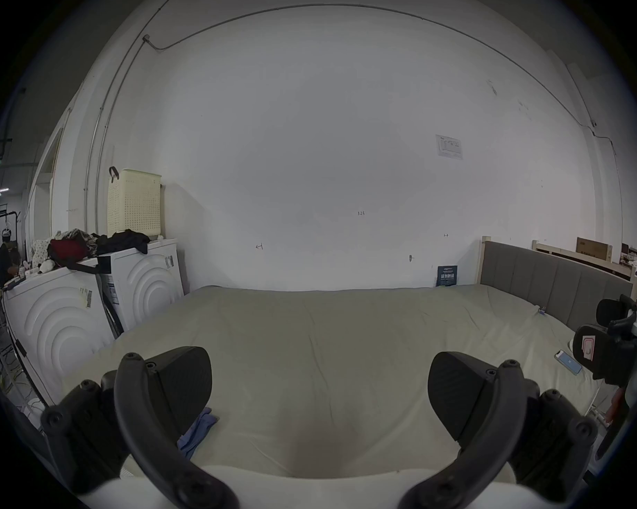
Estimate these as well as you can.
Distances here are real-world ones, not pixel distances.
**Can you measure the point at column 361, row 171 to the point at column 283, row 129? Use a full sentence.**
Measured point to point, the point at column 361, row 171 and the point at column 283, row 129 are 22.2 in apart.

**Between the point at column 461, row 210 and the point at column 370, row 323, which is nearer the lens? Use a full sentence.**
Depth-wise, of the point at column 370, row 323 and the point at column 461, row 210, the nearer is the point at column 370, row 323.

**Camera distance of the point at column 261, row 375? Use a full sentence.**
The depth at the point at column 261, row 375 is 18.2 in.

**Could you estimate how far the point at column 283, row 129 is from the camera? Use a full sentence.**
The camera is separated from the point at column 283, row 129 by 42.7 in.

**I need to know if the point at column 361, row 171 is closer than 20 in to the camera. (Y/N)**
N

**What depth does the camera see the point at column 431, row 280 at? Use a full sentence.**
In camera coordinates, the point at column 431, row 280 has a depth of 47.4 in.

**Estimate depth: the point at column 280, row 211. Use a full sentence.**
The distance between the lens and the point at column 280, row 211 is 46.2 in.

